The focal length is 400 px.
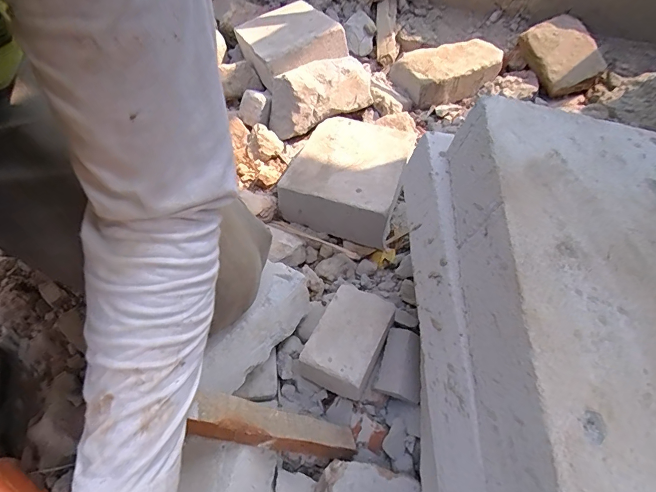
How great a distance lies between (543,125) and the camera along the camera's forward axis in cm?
37.0

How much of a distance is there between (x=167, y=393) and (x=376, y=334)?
252mm

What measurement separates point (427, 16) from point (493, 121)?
757mm

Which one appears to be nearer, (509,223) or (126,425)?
(126,425)

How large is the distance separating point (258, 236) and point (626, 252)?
315 mm

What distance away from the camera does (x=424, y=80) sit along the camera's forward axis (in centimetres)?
78.6

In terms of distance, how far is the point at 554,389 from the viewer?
0.758 ft

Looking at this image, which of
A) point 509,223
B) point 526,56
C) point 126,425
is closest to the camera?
point 126,425

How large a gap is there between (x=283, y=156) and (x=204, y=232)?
48.1cm

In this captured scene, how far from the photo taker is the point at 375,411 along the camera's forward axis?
481mm

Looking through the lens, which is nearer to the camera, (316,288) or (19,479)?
(19,479)

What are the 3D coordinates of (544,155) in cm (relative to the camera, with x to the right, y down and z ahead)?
(18.7, -7.9, 34.7)

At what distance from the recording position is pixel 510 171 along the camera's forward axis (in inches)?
12.79

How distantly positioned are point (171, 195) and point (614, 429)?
293 millimetres

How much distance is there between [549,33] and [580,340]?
2.725 feet

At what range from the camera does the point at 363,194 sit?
55.7 cm

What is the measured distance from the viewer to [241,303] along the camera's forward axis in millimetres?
386

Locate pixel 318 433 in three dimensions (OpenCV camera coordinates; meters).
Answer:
(-0.010, 0.194, 0.415)

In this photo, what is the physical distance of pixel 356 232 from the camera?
58.3 cm

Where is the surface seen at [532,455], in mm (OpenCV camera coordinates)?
(116, 119, 228)

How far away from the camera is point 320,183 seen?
1.880ft

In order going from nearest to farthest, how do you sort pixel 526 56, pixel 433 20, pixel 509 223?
pixel 509 223
pixel 526 56
pixel 433 20

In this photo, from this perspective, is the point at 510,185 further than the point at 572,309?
Yes
